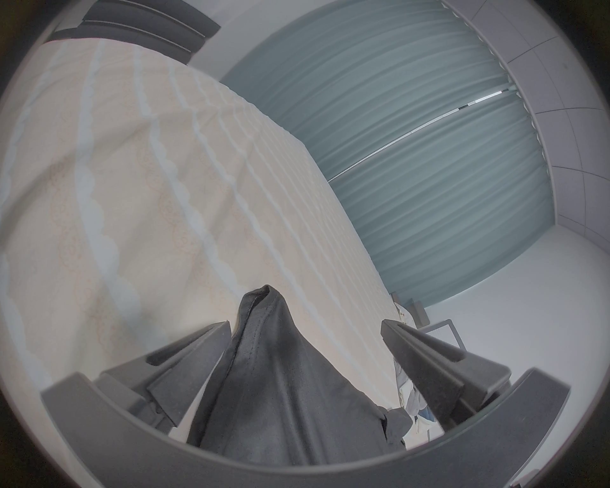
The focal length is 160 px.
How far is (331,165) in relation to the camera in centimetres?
128.0

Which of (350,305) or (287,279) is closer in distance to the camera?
(287,279)

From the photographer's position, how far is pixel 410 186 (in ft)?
3.85

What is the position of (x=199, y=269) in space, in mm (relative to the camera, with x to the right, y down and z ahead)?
(-80, 20, 112)

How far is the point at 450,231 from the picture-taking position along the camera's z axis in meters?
1.18

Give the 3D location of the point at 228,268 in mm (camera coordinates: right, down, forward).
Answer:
(-66, 22, 137)

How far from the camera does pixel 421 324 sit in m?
1.32

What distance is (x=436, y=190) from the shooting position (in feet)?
3.66

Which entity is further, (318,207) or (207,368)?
(318,207)

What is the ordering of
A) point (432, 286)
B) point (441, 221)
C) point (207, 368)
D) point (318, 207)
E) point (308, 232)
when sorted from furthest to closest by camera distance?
point (432, 286)
point (441, 221)
point (318, 207)
point (308, 232)
point (207, 368)

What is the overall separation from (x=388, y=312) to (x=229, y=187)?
945mm

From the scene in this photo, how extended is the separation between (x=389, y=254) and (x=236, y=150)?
59.25 inches

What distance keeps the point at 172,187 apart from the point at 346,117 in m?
1.46

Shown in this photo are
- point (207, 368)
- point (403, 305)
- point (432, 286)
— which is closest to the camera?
point (207, 368)

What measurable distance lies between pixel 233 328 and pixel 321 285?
0.592ft

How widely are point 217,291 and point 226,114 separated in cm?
34.1

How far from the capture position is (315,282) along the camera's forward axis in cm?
25.8

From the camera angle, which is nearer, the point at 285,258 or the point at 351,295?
the point at 285,258

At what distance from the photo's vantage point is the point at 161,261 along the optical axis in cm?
8.9

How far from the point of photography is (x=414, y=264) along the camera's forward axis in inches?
54.51

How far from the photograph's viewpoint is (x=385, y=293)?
3.376 ft

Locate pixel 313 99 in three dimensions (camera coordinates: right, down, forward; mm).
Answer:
(81, -1209, 1113)

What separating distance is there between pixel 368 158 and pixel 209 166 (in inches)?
52.68
